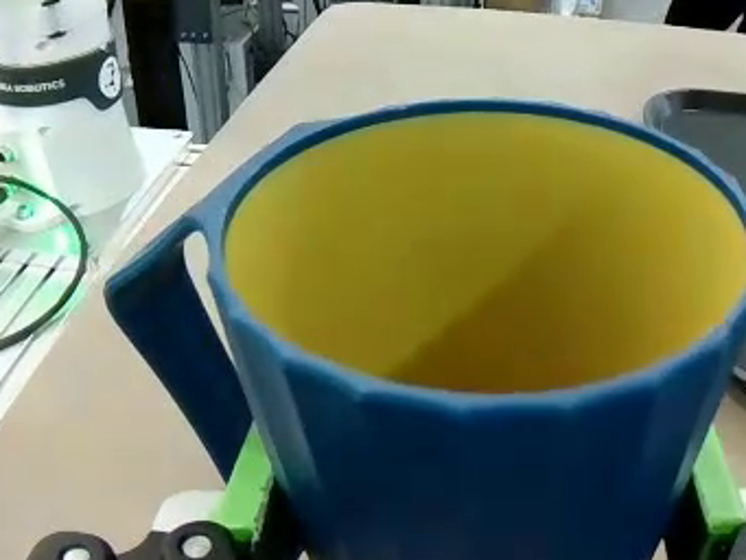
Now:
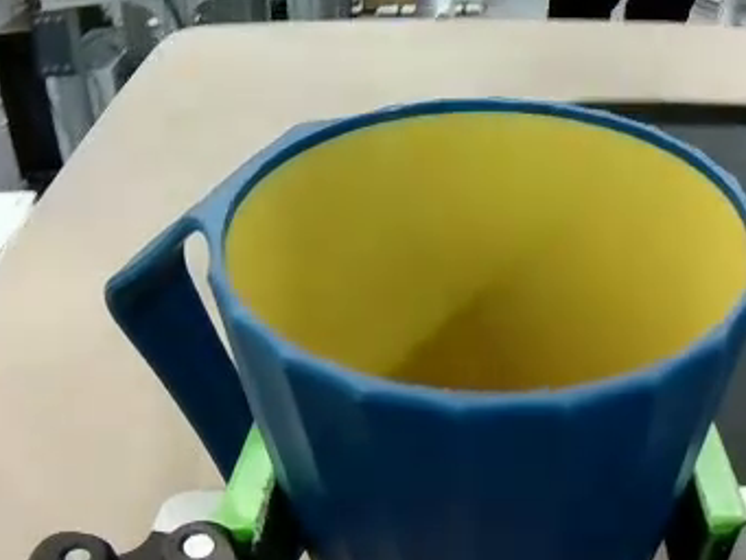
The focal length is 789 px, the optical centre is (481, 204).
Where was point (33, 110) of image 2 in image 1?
[163, 72]
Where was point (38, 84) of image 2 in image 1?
[173, 47]
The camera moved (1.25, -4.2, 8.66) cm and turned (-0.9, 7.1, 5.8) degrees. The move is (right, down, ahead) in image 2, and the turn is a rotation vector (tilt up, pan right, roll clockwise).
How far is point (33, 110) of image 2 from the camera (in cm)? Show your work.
In image 1: (163, 72)
Lens distortion: too large to triangulate
Estimated depth ~ 200.2 cm
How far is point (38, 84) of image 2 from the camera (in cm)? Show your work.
In image 1: (173, 47)
Lens distortion: too large to triangulate
Estimated depth ~ 196.0 cm
